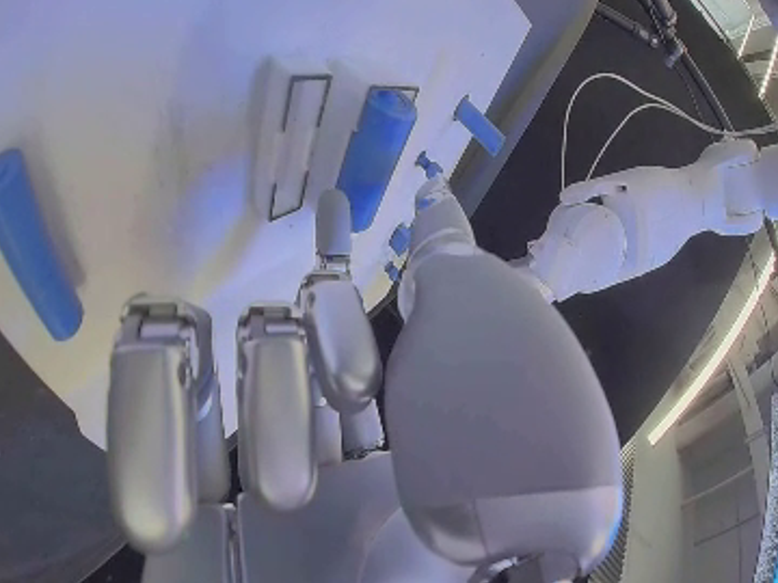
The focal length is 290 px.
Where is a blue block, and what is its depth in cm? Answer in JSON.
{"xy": [372, 154], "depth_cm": 12.6}
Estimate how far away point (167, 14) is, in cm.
5.0
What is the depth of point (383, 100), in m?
0.116
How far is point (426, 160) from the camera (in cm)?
22.0
